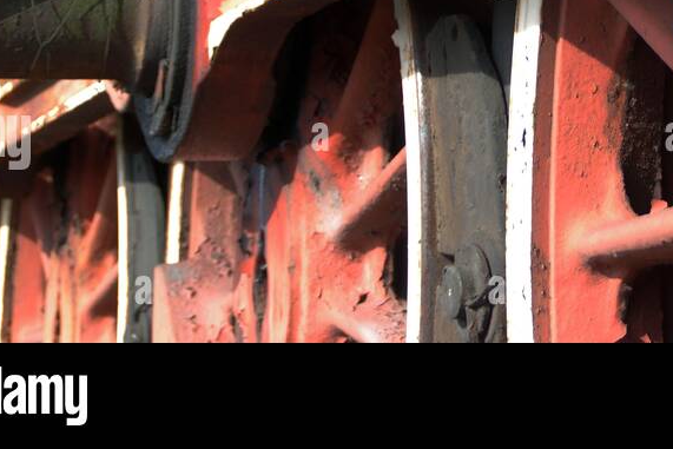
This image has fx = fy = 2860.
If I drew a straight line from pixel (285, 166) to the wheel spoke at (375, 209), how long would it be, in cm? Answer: They're about 35.3 centimeters apart.
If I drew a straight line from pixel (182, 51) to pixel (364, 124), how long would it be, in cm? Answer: They're about 30.2 centimeters apart.
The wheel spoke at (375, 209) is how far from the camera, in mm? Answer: It's about 4290 millimeters away.
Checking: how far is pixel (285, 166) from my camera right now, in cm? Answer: That's 459.4 centimeters.
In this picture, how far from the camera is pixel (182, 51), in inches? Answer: Around 172.9 inches.
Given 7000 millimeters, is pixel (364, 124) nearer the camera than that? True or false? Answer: True.
